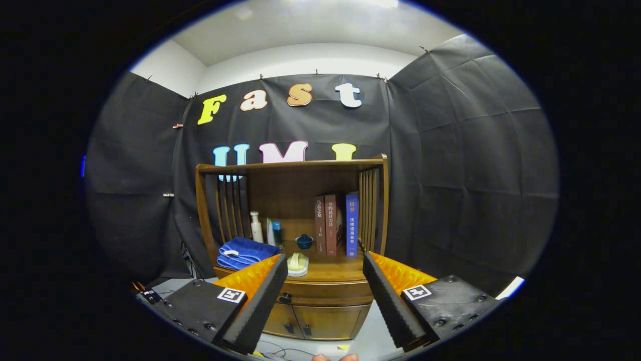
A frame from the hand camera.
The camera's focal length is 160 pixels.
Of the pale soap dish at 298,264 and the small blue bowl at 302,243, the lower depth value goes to the pale soap dish.
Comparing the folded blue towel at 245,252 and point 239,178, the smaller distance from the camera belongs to the folded blue towel at 245,252.
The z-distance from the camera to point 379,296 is 83 millimeters.
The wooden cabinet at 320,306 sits 410 millimeters from the camera.
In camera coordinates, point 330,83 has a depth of 1029 millimeters.
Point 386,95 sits 1044 millimeters from the camera.
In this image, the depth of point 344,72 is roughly 1041 millimeters.
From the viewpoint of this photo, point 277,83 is 1012 millimeters away.
